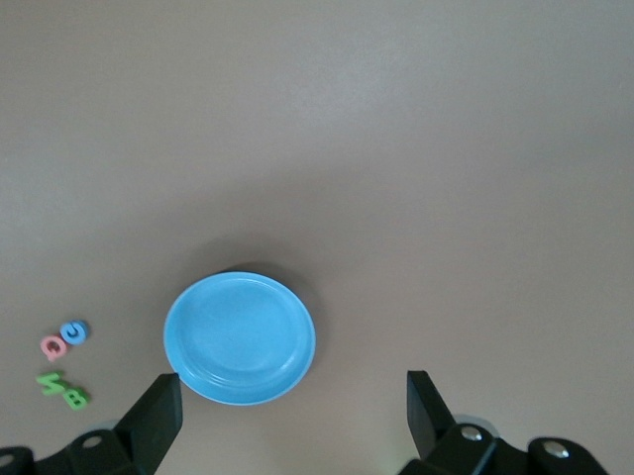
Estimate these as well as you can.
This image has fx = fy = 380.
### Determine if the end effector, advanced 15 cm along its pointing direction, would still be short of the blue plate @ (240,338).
Yes.

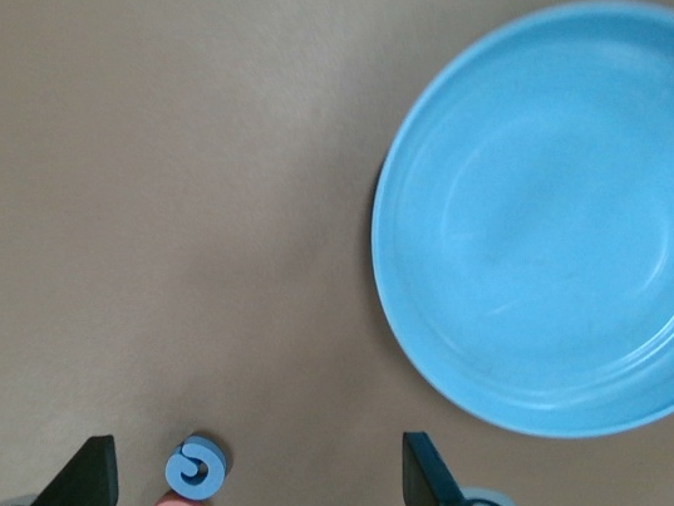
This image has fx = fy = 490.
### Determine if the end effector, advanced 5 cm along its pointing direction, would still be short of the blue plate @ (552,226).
Yes.

